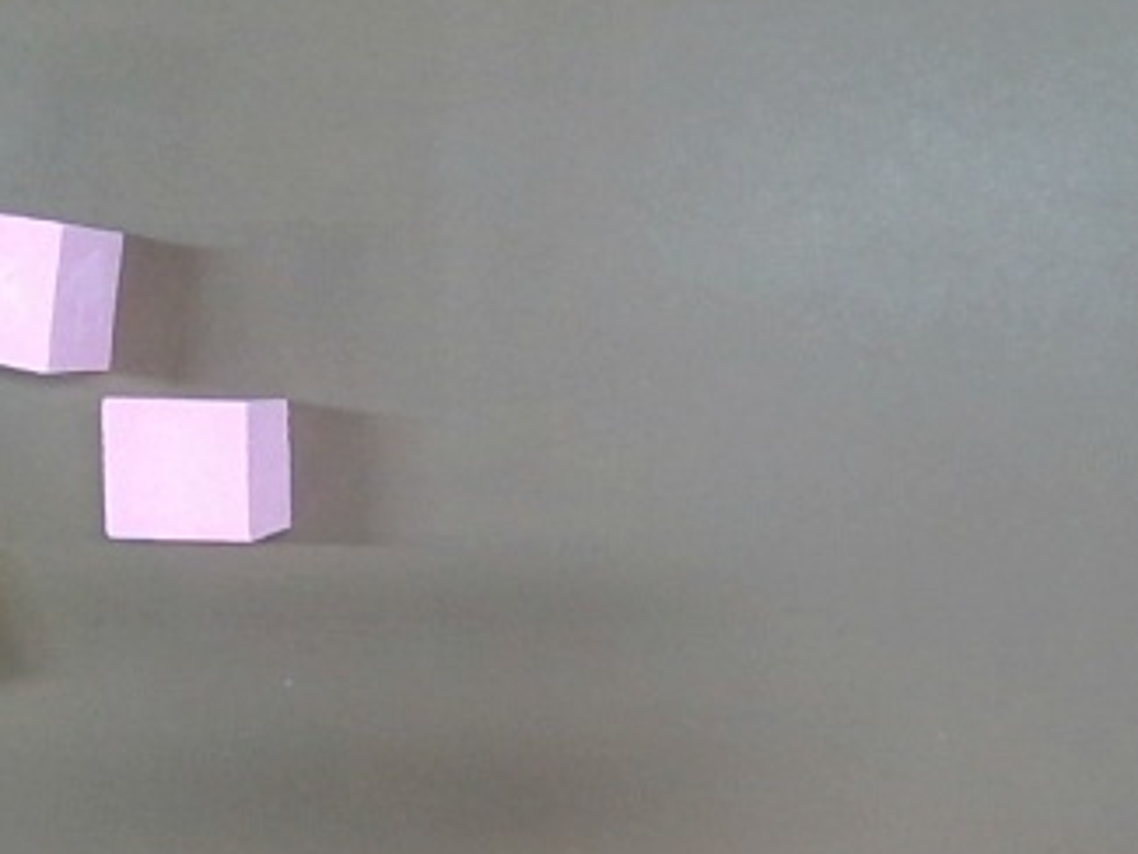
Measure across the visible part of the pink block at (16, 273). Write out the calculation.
Physical span ≈ 6.2 cm
Opposite edges: (1, 366), (26, 218)
Apparent span = √((26 - 1)² + (366 - 218)²) = 150 px
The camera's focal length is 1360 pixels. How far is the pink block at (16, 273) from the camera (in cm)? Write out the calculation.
Depth = focal length · physical span / apparent span = 1360 · 6.2 / 150 = 56.2 cm
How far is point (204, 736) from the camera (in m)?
0.654
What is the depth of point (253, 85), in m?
0.596
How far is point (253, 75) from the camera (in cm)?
59.5
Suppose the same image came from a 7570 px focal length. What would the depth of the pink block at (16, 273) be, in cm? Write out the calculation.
Depth = focal length · physical span / apparent span = 7570 · 6.2 / 150 = 312.9 cm
